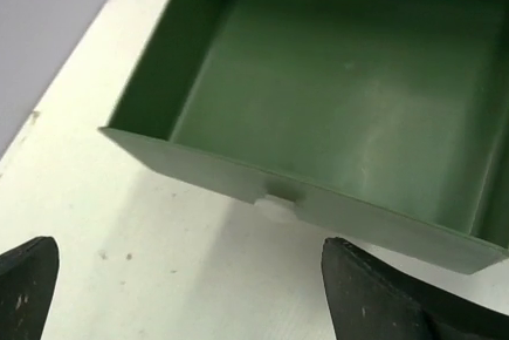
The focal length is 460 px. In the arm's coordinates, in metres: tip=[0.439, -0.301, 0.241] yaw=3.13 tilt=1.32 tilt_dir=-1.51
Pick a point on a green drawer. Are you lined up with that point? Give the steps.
Green drawer: at (359, 79)
Where the gripper would land if lowered straight down: (286, 339)
Offset right in the picture ≈ 0.072 m
Offset up in the picture ≈ 0.120 m
Picture right, in the arm's axes = (cos(yaw), sin(yaw)) = (cos(3.13), sin(3.13)) = (-1.000, 0.012)
Picture up, in the arm's axes = (-sin(yaw), cos(yaw)) = (-0.012, -1.000)
Move = offset right × picture right + offset up × picture up = 0.072 × (-1.000, 0.012) + 0.120 × (-0.012, -1.000) = (-0.073, -0.119) m
Goal = tip + move = (0.439, -0.301) + (-0.073, -0.119) = (0.366, -0.420) m
Length of the move = √((-0.073)² + (-0.119)²) = 0.140 m
Lined up (within 0.02 m)? 0.140 ≥ 0.02, so no
